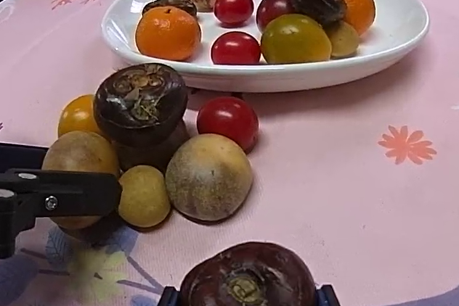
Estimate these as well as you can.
Were the red tomato at column 228, row 122 and the big dark purple fruit at column 140, row 103 swapped, would the camera then see the red tomato at column 228, row 122 to the left or right of the big dark purple fruit at column 140, row 103?
a: left
b: right

a

Supposing the image were spun a quarter turn four times, would the brownish round fruit at column 210, row 177 lie to the right or left of the big dark purple fruit at column 140, row 103?
a: right
b: left

a

Ranked by vertical place in the image, with rank 1 nearest the top edge, which of the brownish round fruit at column 210, row 177 or the big dark purple fruit at column 140, row 103 has the higher-numbered rank?
a: the big dark purple fruit
b: the brownish round fruit

b

After mirroring the image horizontally, which of the two has the larger x coordinate, the red tomato at column 228, row 122 or the tan striped fruit at column 81, row 159?
a: the red tomato
b: the tan striped fruit

b

If you reflected this image in a mirror held along its bottom edge, would the reflection show the tan striped fruit at column 81, row 159 to the right or left of the brownish round fruit at column 210, row 177?
a: right
b: left

b

